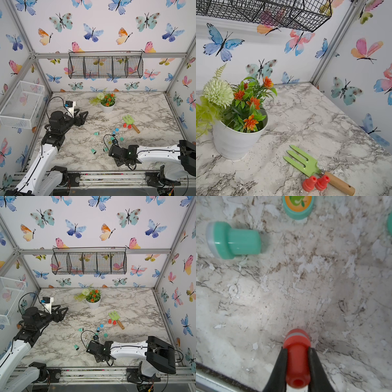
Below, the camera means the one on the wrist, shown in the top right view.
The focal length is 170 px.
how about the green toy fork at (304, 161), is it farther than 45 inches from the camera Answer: No.
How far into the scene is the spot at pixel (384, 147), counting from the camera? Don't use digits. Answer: Thirty-three inches.
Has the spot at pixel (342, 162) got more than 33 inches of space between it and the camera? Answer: No.
